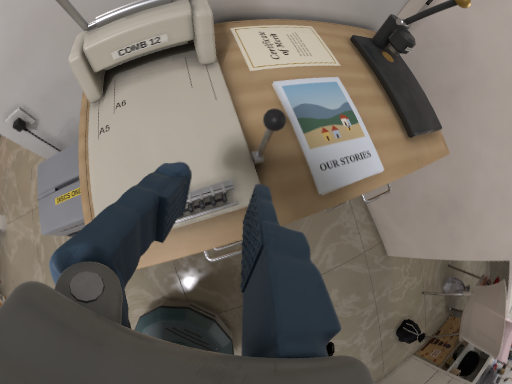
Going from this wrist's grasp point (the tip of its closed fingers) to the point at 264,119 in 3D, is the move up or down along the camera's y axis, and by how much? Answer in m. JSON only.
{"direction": "up", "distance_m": 0.073}

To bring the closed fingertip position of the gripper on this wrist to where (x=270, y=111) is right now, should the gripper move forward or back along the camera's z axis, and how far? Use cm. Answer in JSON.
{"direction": "forward", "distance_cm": 2.9}

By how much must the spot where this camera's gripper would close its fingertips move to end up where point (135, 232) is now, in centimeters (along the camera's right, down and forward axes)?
(-4.0, 0.8, -7.6)

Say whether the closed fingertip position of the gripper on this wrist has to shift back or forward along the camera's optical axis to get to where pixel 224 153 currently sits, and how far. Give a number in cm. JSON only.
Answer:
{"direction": "forward", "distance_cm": 12.1}

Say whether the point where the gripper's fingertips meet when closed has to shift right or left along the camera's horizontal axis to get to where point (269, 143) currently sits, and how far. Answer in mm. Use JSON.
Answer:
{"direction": "right", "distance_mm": 26}

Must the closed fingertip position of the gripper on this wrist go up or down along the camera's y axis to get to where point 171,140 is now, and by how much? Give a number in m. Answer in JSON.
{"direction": "up", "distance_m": 0.078}

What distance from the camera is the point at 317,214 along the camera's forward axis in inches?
44.77

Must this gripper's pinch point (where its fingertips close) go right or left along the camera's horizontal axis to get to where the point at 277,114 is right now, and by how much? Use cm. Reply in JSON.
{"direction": "right", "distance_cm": 2.4}

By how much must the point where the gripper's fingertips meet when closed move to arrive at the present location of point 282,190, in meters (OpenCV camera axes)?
(0.044, -0.010, 0.150)

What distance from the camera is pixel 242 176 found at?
26.3 cm

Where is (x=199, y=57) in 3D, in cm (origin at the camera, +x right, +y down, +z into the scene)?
(-9.1, -21.6, 27.2)

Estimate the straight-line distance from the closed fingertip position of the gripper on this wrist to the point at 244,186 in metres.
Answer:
0.12

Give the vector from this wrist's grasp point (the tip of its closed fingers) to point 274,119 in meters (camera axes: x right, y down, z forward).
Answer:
(0.022, -0.071, 0.028)

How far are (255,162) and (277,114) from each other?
4.23 inches

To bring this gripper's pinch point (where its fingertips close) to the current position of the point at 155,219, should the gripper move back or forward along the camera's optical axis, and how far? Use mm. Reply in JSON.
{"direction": "back", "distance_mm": 54}

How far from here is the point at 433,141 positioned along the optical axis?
0.38 metres

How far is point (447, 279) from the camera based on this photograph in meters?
1.19

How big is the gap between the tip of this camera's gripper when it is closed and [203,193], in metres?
0.12
